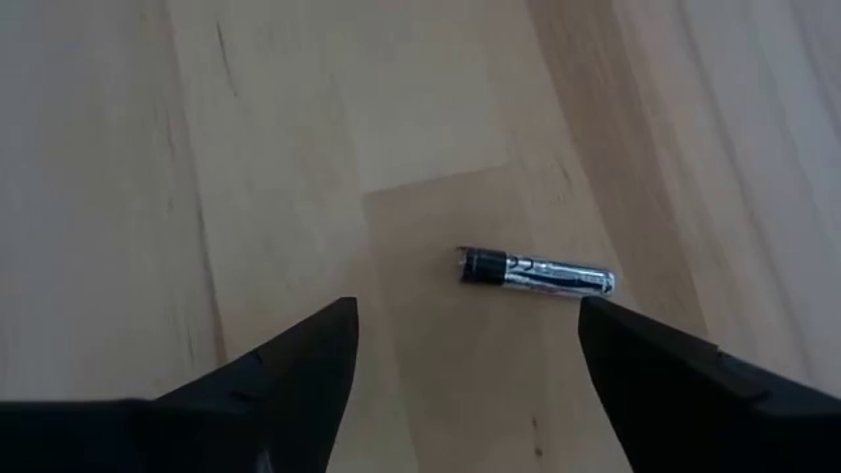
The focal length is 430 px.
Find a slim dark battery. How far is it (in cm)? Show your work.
Position in the image: (538, 275)
Endpoints: (458, 263), (615, 282)
Span in pixels = sqrt((615 - 458)**2 + (282 - 263)**2) = 158 px
True span ~ 4.6 cm
Depth = focal length * true span / span in pixels = 430 * 4.6 / 158 = 12.5 cm
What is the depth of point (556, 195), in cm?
12.9
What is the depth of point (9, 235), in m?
0.119
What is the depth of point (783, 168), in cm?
13.4
